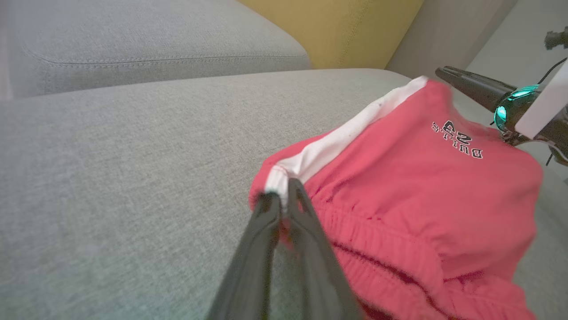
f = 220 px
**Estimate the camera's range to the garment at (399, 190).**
0.161 m

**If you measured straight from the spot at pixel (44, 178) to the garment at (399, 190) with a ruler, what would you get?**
0.222 m

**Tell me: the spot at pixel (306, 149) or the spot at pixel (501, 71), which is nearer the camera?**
The spot at pixel (306, 149)

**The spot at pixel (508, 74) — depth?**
0.725 m

